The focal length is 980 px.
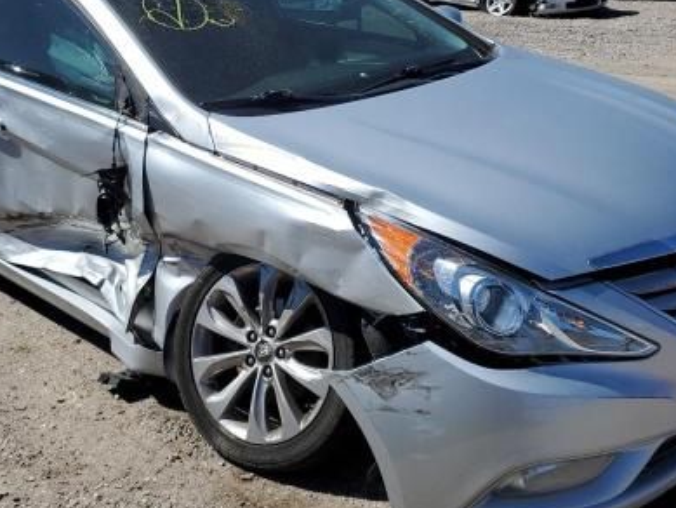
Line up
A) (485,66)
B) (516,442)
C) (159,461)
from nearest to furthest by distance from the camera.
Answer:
1. (516,442)
2. (159,461)
3. (485,66)

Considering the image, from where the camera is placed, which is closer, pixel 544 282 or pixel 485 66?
pixel 544 282

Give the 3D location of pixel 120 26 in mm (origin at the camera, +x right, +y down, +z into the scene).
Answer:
(-770, -804, 3422)

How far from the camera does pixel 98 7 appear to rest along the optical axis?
351 cm

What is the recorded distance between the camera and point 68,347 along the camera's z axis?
160 inches

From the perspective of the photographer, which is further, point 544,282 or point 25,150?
point 25,150

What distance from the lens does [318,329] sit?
110 inches

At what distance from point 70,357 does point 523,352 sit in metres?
2.19

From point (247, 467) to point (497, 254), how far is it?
1.12 metres

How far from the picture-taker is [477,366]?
242cm

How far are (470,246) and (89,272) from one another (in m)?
1.67

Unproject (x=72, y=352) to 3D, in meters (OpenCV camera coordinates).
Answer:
(-1.09, 0.40, 4.01)

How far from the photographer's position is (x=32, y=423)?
138 inches

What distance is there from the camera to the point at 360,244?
8.53ft

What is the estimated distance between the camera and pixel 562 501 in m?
2.49

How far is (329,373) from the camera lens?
2.69 m

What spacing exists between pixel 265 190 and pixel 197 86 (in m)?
0.63

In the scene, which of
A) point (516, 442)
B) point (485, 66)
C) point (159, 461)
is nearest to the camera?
point (516, 442)

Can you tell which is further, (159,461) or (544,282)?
(159,461)

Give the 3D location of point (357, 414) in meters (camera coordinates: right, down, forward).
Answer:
(0.05, 0.42, 2.59)

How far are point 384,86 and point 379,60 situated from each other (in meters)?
0.31

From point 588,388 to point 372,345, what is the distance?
56 cm

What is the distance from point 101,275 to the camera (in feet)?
11.7
